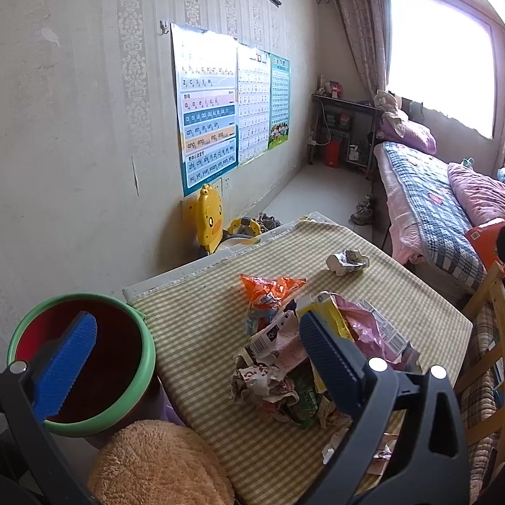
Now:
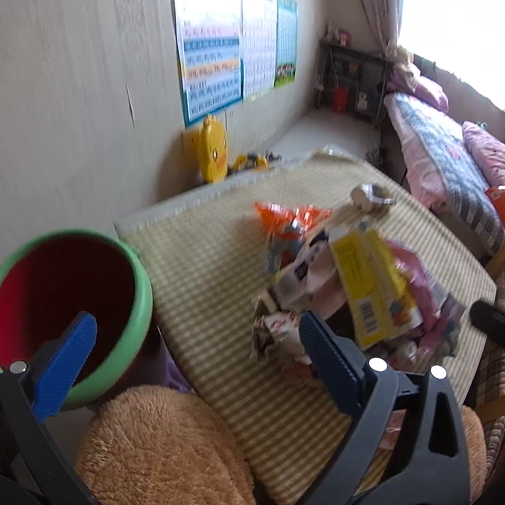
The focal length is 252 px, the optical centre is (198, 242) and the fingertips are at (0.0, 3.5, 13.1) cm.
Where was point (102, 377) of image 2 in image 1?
[113, 412]
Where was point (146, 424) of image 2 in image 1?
[150, 444]
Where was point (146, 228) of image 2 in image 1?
[149, 296]
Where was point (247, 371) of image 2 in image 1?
[229, 410]
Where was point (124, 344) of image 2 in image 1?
[132, 387]
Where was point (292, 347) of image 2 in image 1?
[260, 391]
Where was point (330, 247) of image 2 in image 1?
[296, 315]
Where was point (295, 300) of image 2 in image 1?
[266, 356]
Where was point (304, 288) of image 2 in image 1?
[273, 347]
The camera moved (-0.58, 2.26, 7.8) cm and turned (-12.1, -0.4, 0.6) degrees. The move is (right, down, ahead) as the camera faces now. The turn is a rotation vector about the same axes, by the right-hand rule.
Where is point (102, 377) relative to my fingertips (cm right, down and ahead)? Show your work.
In image 1: (113, 412)
Lens distortion: too large to triangulate
Depth ≈ 19.0 cm
Right of the camera ≈ -8.6 cm
Down from the camera ≈ 12.1 cm
Offset = (right, down, depth) - fingertips = (-8.6, 12.1, 19.0) - (0.0, 3.5, 13.1) = (-8.6, 8.6, 5.9) cm
Between the fingers? no
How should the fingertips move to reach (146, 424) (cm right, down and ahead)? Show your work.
In image 1: (150, 444)
Lens distortion: too large to triangulate
Depth ≈ 15.5 cm
Right of the camera ≈ -4.0 cm
Down from the camera ≈ 14.1 cm
Offset = (right, down, depth) - fingertips = (-4.0, 14.1, 15.5) - (0.0, 3.5, 13.1) = (-4.0, 10.6, 2.4) cm
Between the fingers? no
